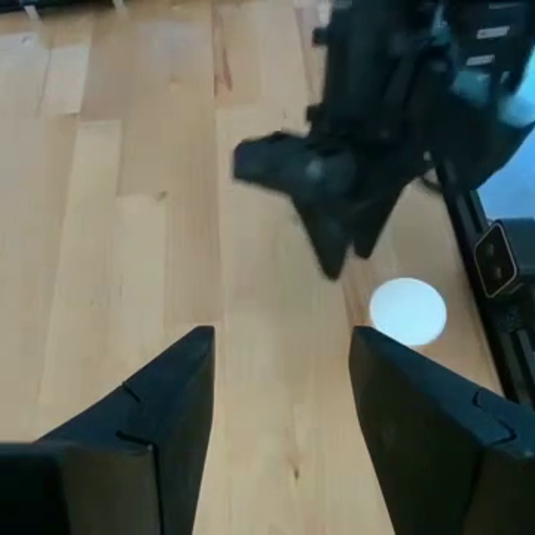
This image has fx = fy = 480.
[request] Question for the scene: gripper goes 10 cm ahead in its facing direction — is the white cap located at (406, 305) still beyond it? Write 1 for yes and 0 for no.
[reply] 1
[request] Does the white cap located at (406, 305) lie left or right of the jaws?
[reply] right
